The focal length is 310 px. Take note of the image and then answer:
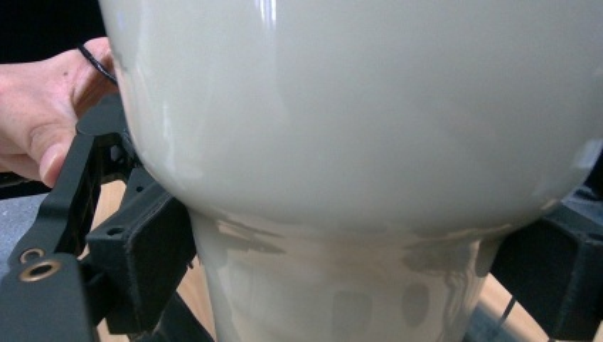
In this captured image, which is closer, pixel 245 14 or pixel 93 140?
pixel 245 14

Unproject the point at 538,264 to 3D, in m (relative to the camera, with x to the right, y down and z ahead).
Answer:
(0.052, 0.020, 0.067)

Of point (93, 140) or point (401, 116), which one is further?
point (93, 140)

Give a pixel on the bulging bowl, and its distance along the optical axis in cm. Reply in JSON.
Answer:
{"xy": [356, 107], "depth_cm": 4.2}

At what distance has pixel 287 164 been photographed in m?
0.046

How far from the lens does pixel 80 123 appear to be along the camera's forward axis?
4.86 inches

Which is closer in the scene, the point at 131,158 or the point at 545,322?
the point at 545,322

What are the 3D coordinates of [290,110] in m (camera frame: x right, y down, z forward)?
(-0.001, -0.008, 0.043)

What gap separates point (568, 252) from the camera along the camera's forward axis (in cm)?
6.1

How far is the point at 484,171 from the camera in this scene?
0.153ft

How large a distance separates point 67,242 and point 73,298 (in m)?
0.056

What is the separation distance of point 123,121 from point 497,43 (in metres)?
0.135

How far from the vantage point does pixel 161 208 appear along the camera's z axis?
7.0 centimetres

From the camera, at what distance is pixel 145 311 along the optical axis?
0.218ft

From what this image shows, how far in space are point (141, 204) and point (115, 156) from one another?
0.226 feet

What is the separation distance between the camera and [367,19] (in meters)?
0.039

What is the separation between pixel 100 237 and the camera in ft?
0.199
